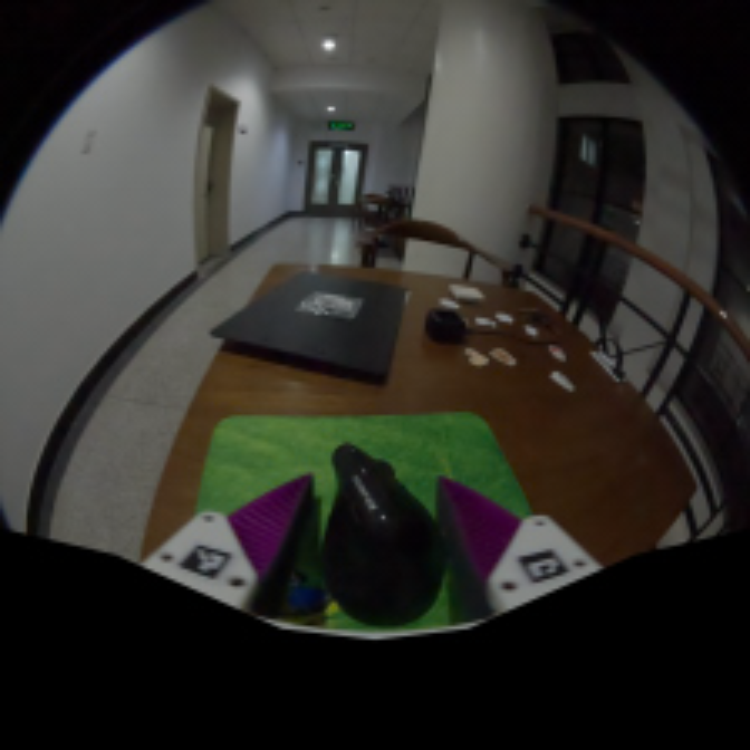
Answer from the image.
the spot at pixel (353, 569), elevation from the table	6.0 centimetres
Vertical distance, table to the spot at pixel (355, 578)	5.8 centimetres
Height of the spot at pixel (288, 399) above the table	0.0 centimetres
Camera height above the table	19.5 centimetres
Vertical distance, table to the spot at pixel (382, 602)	5.0 centimetres
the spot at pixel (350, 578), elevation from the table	5.6 centimetres
